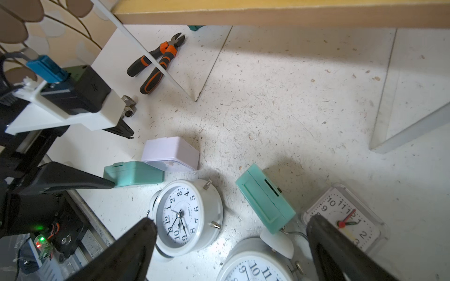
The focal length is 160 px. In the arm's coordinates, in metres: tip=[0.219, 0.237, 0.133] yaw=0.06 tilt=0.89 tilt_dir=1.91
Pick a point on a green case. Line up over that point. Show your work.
Green case: pixel (269, 204)
Spot straight below the gripper: (260, 215)
Offset right in the picture ≈ 0.019 m
Offset up in the picture ≈ 0.013 m
Picture right, in the arm's axes = (cos(yaw), sin(yaw)) = (cos(0.06), sin(0.06)) = (0.998, 0.060)
Picture up, in the arm's axes = (-sin(yaw), cos(yaw)) = (-0.060, 0.998)
Move = offset right × picture right + offset up × picture up = 0.019 × (0.998, 0.060) + 0.013 × (-0.060, 0.998) = (0.018, 0.014) m
Goal = tip + move = (0.219, 0.237) + (0.018, 0.014) = (0.237, 0.251) m
Distance to move = √(0.018² + 0.014²) = 0.023 m
Lined up to begin with (within 0.02 m)? 0.023 ≥ 0.02, so no
